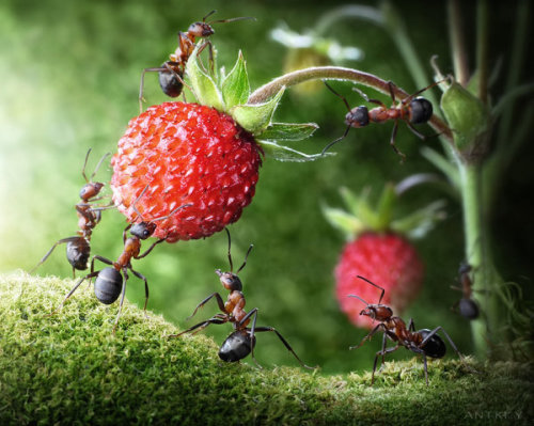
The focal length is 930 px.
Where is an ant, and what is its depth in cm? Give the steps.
Pixel: (122, 266)
Edge pixels: (52, 314), (185, 204)
Span in the image = √((185 - 52)² + (314 - 204)²) = 173 px
Real span ≈ 1.2 cm
Depth = focal length · real span / span in the image = 930 · 1.2 / 173 = 6.5 cm
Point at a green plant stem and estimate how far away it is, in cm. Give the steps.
Pixel: (346, 77)
Edge pixels: (258, 88), (449, 128)
Span in the image = √((449 - 258)² + (128 - 88)²) = 195 px
Real span ≈ 1.4 cm
Depth = focal length · real span / span in the image = 930 · 1.4 / 195 = 6.7 cm
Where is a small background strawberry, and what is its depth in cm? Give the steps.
Pixel: (378, 254)
Edge pixels: (368, 328), (389, 185)
Span in the image = √((389 - 368)² + (328 - 185)²) = 145 px
Real span ≈ 1.6 cm
Depth = focal length · real span / span in the image = 930 · 1.6 / 145 = 10.3 cm
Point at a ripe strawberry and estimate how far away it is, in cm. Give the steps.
Pixel: (199, 155)
Edge pixels: (124, 213), (282, 91)
Span in the image = √((282 - 124)² + (213 - 91)²) = 200 px
Real span ≈ 1.5 cm
Depth = focal length · real span / span in the image = 930 · 1.5 / 200 = 7.0 cm
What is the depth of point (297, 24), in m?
0.125
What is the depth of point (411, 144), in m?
0.121
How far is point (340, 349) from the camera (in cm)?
11.2
